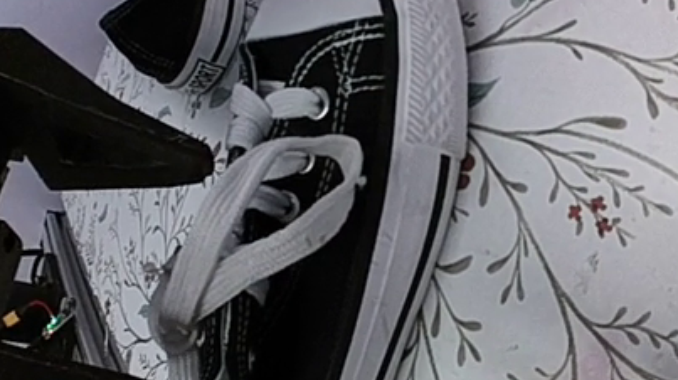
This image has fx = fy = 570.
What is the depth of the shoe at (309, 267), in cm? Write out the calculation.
Actual span ~ 6.2 cm
Opposite edges: (191, 233), (420, 300)
Apparent span = sqrt((420 - 191)**2 + (300 - 233)**2) = 239 px
Distance = focal length * actual span / apparent span = 570 * 6.2 / 239 = 14.8 cm
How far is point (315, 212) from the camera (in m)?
0.138
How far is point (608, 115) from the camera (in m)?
0.131
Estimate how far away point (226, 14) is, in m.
0.288
